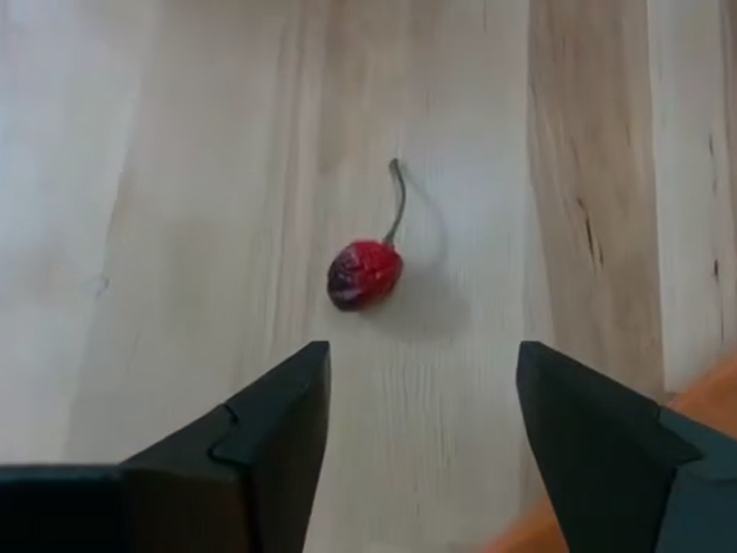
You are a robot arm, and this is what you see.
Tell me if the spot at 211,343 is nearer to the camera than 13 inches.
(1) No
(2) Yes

2

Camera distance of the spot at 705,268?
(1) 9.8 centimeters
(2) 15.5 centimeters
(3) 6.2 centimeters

2

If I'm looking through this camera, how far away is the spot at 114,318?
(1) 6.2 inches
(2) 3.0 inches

1

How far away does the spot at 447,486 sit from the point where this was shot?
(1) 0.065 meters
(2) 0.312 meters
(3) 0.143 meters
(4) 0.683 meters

3

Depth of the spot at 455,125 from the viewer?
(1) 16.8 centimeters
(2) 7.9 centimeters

1

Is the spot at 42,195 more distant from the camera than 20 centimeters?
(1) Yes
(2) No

2

